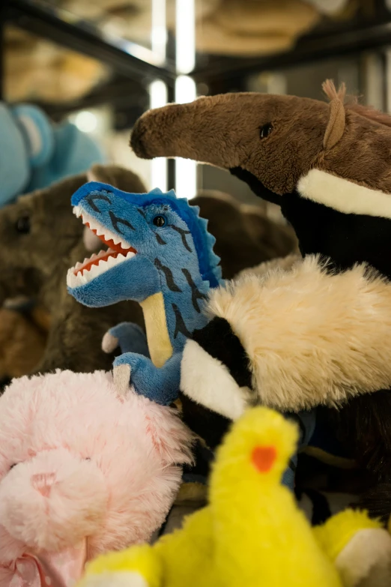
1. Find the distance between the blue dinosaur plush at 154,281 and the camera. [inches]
Close to 22.7 inches.
